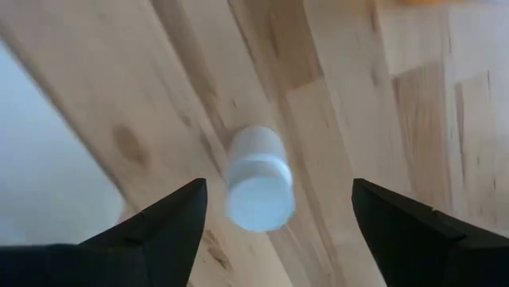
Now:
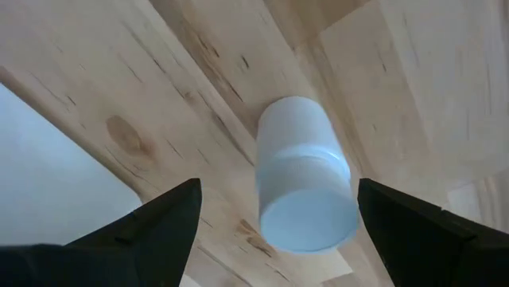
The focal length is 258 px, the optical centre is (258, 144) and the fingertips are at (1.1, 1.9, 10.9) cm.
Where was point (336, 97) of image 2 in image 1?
[292, 135]
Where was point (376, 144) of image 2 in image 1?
[319, 176]
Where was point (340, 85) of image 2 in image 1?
[297, 128]
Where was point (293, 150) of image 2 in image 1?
[255, 156]
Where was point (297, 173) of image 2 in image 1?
[256, 170]
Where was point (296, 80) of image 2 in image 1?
[265, 117]
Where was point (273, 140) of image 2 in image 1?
[242, 149]
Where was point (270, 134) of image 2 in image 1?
[240, 145]
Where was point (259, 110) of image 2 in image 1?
[235, 131]
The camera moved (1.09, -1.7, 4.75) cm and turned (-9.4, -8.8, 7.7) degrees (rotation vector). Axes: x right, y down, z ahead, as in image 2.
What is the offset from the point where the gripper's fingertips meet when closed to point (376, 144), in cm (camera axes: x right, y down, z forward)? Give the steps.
Same point in image 1: (319, 176)
Lens distortion: small
Corrected for the turn = (319, 176) rotated by (9.4, 8.8, -7.7) degrees = (363, 122)
Parallax in y = 122 - 144 = -22 px
Pixels from centre = 122 - 144 = -22 px
Depth = (focal length × move down - pixels from centre × move ahead) / parallax = (258 × (-1.7) - (-22) × 4.75) / (-22) = (-438.6 - (-104.5)) / (-22) = -334.1 / (-22) = 15.2 cm
Right of the camera = (x - centre x) × depth / focal length = (376 - 258) × 15.2 / 258 = 7.0 cm
Down from the camera = (y - centre y) × depth / focal length = (144 - 144) × 15.2 / 258 = 0.0 cm
Offset = (right, down, depth) - fingertips = (7.0, 0.0, 15.2) - (1.1, 1.9, 10.9) = (5.9, -1.9, 4.3) cm
Would the fingertips close on that exact spot? no
